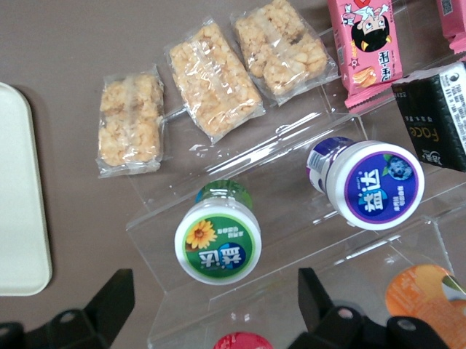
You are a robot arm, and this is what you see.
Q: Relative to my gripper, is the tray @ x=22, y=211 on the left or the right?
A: left
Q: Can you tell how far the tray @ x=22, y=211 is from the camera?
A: 0.349 m
